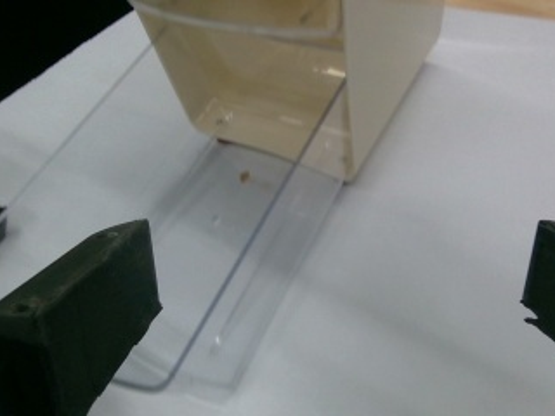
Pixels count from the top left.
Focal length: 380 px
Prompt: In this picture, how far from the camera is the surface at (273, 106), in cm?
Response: Maybe 27.4 centimeters.

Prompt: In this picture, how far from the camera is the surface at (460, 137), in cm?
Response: Maybe 23.8 centimeters.

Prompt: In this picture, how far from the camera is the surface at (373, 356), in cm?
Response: Maybe 17.2 centimeters.

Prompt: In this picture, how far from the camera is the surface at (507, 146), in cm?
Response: Maybe 22.6 centimeters.

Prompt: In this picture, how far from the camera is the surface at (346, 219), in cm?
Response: Maybe 22.0 centimeters.

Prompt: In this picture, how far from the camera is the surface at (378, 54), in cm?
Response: Maybe 19.0 centimeters.

